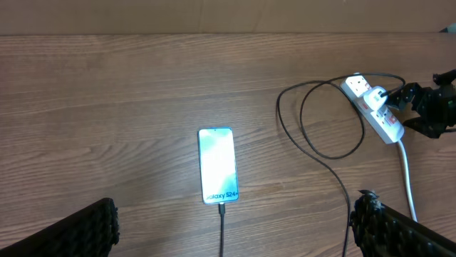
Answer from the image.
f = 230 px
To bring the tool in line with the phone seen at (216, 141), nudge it left.
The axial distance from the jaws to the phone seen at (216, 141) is 372 mm.
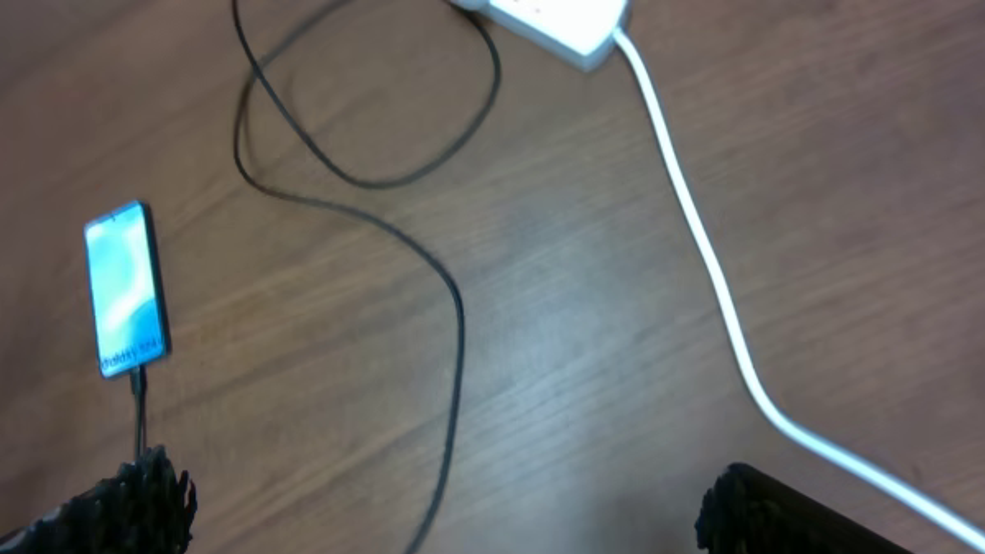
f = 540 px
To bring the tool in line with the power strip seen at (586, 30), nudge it right.
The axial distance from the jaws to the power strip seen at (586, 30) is 380 mm.
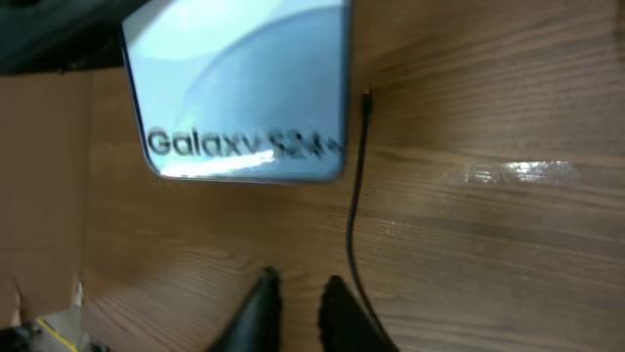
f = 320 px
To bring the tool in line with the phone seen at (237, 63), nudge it left.
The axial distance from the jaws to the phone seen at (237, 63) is 42 mm.
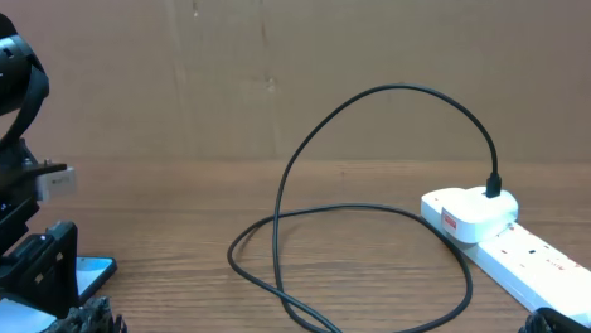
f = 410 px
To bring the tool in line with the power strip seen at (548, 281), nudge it right.
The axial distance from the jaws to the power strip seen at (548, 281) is 196 mm.
